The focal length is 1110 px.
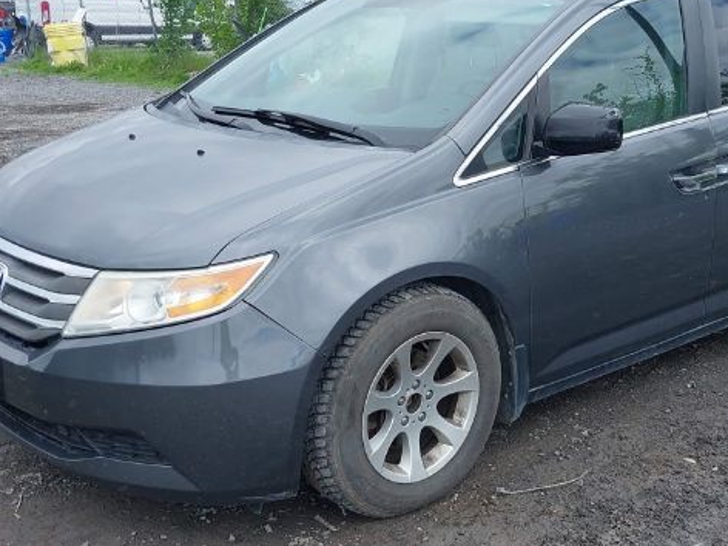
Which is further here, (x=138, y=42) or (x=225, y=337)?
(x=138, y=42)

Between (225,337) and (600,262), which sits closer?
(225,337)

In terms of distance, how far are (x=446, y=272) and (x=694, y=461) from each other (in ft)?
4.23

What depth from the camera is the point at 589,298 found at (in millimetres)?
4002

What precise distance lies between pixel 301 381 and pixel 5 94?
16.1 meters

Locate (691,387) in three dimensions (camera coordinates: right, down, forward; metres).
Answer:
(1.42, 0.50, 4.73)

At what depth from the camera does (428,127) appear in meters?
3.82

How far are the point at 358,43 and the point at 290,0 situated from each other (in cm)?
1345

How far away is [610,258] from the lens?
402cm

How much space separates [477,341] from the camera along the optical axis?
3.67 metres

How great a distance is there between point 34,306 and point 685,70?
8.60 feet

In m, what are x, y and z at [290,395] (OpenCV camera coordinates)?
(-0.21, 0.36, 3.27)

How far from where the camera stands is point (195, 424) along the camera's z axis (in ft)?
10.7

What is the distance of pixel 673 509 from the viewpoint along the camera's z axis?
3697mm

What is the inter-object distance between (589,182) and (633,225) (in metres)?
0.28

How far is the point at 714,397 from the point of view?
4622 mm

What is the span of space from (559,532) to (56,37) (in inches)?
826

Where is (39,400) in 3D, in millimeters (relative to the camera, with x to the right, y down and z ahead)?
(-965, 380, 3406)

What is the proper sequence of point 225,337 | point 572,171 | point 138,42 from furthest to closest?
point 138,42, point 572,171, point 225,337

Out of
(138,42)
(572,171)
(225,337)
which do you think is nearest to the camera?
(225,337)

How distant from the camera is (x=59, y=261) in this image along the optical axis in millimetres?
3448

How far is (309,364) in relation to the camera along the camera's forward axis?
3271 millimetres

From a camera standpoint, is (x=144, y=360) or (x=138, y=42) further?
(x=138, y=42)
